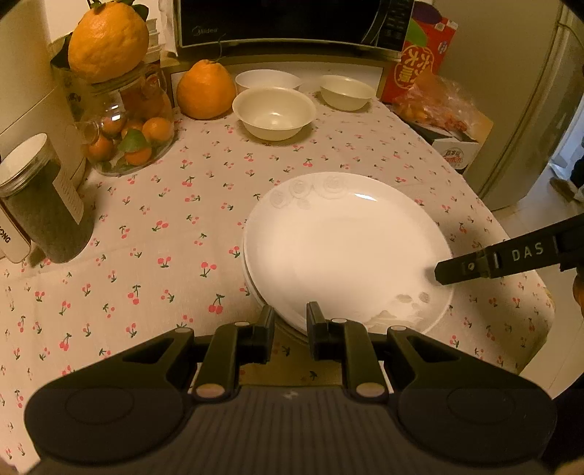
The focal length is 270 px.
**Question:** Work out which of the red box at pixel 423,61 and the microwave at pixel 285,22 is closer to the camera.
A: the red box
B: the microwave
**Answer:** B: the microwave

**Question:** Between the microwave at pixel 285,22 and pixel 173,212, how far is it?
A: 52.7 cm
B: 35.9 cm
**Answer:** B: 35.9 cm

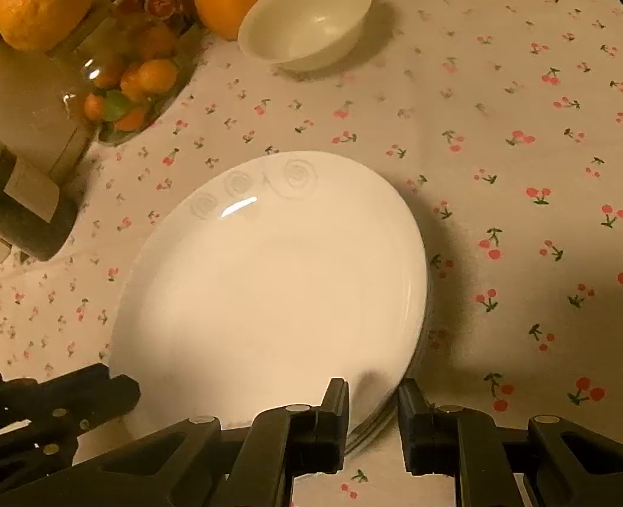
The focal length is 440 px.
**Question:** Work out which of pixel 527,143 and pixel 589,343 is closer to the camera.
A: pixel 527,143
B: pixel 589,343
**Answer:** B: pixel 589,343

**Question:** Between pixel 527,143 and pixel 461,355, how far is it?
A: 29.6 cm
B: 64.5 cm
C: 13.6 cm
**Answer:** C: 13.6 cm

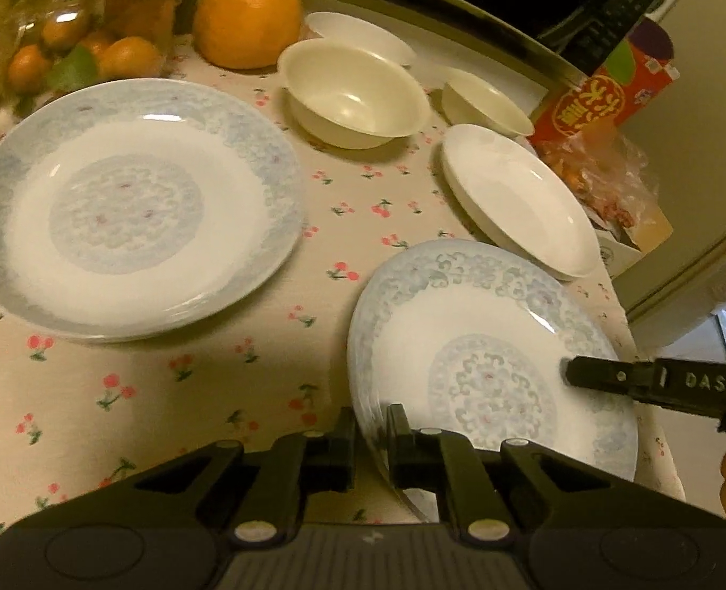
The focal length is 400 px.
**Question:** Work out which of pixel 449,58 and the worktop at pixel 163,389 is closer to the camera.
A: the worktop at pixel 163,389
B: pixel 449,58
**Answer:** A: the worktop at pixel 163,389

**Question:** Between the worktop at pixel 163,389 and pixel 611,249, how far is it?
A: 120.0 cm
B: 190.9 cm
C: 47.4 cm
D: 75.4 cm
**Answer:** D: 75.4 cm

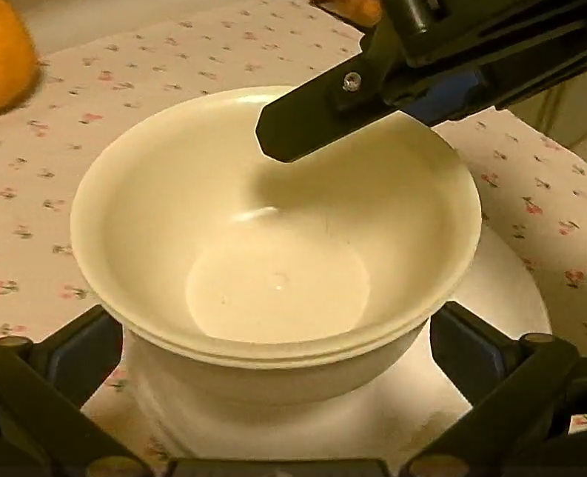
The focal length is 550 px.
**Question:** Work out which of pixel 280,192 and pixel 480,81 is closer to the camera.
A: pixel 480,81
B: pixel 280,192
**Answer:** A: pixel 480,81

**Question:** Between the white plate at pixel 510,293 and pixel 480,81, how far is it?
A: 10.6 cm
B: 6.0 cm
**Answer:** A: 10.6 cm

